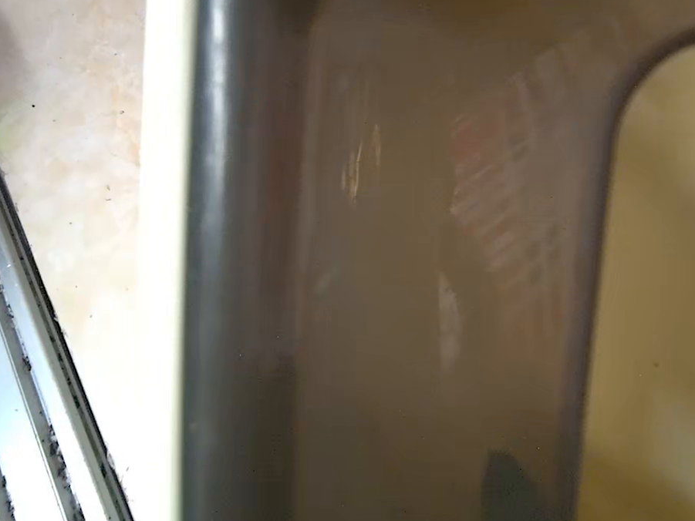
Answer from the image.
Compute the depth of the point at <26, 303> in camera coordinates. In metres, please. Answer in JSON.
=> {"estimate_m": 0.321}
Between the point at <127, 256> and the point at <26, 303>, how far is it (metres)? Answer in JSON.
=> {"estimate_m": 0.065}
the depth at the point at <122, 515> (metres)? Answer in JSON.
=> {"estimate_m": 0.278}
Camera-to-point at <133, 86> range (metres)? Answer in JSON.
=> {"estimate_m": 0.382}
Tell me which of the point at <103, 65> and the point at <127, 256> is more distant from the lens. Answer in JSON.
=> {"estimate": "point at <103, 65>"}
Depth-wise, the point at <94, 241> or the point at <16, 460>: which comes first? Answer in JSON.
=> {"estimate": "point at <16, 460>"}
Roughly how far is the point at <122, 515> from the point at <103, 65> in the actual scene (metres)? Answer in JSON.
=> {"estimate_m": 0.298}
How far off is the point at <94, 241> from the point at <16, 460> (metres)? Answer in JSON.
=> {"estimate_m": 0.122}
